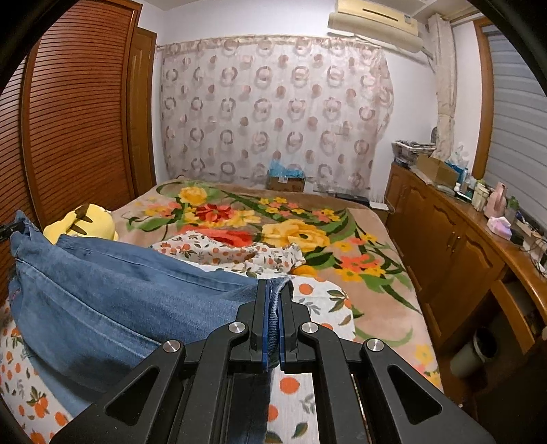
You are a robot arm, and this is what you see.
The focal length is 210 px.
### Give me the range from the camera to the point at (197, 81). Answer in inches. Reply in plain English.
Looking through the camera, the point at (197, 81) is about 57.8 in away.

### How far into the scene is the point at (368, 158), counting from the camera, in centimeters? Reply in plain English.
Seen from the camera, the point at (368, 158) lies at a depth of 166.3 cm.

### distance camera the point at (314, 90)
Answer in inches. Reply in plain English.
Relative to the camera, the point at (314, 90) sits at a depth of 57.3 in.

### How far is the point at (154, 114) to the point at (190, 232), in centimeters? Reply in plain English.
The straight-line distance between the point at (154, 114) and the point at (190, 232) is 160.3 cm.

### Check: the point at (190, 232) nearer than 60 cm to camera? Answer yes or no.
no

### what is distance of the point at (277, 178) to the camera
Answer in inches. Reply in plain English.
In this image, the depth of the point at (277, 178) is roughly 69.6 in.

